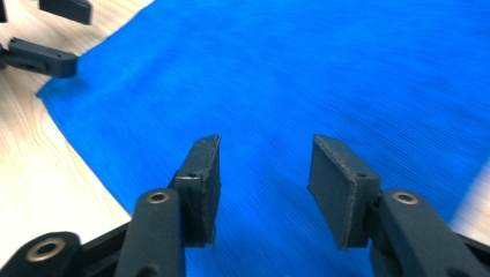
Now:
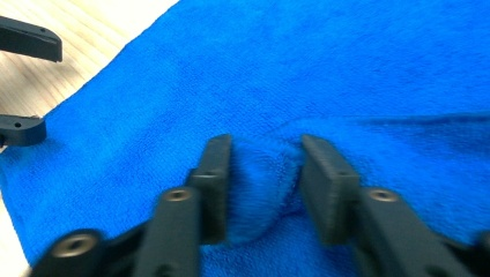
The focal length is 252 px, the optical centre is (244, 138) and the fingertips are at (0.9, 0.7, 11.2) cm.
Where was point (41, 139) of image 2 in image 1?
[73, 74]
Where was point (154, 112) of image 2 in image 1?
[163, 52]
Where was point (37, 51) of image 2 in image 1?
[73, 14]
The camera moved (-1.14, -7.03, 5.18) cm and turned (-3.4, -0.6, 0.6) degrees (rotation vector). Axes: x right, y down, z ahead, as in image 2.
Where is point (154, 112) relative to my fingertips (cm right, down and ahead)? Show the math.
Same point in image 1: (163, 52)
Lens distortion: small
Corrected for the turn = (163, 52) rotated by (3.4, 0.6, -0.6) degrees = (163, 36)
Disparity in y = 36 - 112 = -76 px
Pixels from centre = 36 - 138 = -102 px
Depth = (focal length * move down - pixels from centre * move ahead) / disparity = (252 * (-7.03) - (-102) * 5.18) / (-76) = (-1771.56 - (-528.36)) / (-76) = -1243.2 / (-76) = 16.4 cm
Right of the camera = (x - centre x) * depth / focal length = (154 - 244) * 16.4 / 252 = -5.9 cm
Down from the camera = (y - centre y) * depth / focal length = (112 - 138) * 16.4 / 252 = -1.7 cm
From the fingertips = (right, down, depth) - fingertips = (-5.9, -1.7, 16.4) - (0.9, 0.7, 11.2) = (-6.8, -2.4, 5.2) cm
Is that point where the fingertips would close? no
